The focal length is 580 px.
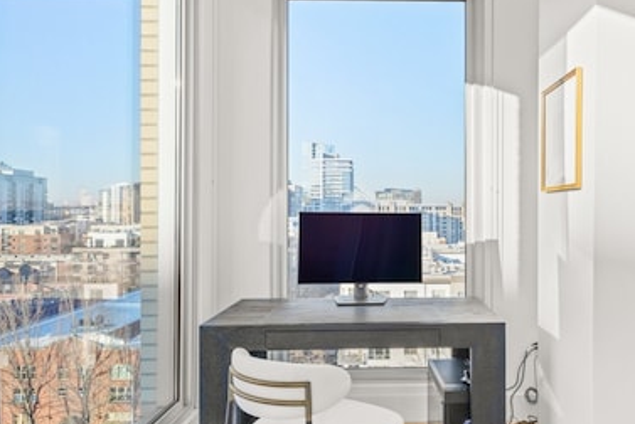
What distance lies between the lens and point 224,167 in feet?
11.2

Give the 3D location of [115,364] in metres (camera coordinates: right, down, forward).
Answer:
(-0.76, 0.58, 2.35)

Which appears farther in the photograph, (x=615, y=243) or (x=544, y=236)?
(x=544, y=236)

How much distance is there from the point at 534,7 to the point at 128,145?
2.27 m

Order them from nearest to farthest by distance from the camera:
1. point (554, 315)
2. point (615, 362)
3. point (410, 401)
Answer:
point (615, 362) → point (554, 315) → point (410, 401)

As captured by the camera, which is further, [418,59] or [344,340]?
[418,59]

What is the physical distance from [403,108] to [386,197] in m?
0.53

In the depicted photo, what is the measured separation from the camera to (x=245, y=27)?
340 centimetres

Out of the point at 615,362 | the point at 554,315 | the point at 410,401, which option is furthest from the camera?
the point at 410,401

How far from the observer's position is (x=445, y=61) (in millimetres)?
3366

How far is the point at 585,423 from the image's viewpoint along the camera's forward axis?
1925 mm

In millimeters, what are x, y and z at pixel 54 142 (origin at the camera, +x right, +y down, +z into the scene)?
(-805, -217, 1937)

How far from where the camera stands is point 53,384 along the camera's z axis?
1923 mm

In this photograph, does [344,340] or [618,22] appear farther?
[344,340]

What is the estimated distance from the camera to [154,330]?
271 cm

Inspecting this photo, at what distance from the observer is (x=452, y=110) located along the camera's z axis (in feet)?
11.0

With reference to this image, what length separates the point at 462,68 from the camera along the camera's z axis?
3353mm

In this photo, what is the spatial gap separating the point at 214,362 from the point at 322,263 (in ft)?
2.32

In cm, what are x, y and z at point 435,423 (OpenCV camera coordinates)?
(53, 95, 255)

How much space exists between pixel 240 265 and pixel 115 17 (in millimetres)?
1522

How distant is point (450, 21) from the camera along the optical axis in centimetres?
337

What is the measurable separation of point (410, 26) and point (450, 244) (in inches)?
51.6

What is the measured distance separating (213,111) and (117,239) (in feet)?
3.80
